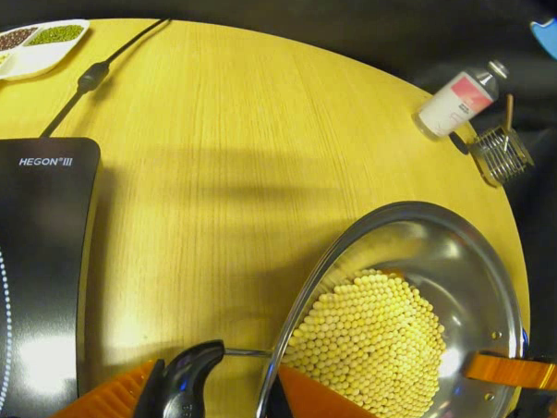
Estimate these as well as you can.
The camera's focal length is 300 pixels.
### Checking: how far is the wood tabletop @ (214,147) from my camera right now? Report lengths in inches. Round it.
The wood tabletop @ (214,147) lies at roughly 9 inches from the camera.

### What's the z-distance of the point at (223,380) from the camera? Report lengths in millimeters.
In this image, the depth of the point at (223,380) is roughly 152 millimeters.

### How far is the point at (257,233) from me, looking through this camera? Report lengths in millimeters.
The point at (257,233) appears at a camera distance of 208 millimeters.

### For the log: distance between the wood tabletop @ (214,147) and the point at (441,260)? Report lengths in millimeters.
Measured in 3D, the distance from the wood tabletop @ (214,147) to the point at (441,260) is 208 millimeters.

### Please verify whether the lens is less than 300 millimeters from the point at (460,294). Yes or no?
Yes.

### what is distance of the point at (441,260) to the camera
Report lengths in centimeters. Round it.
From the lens, the point at (441,260) is about 21 centimeters away.

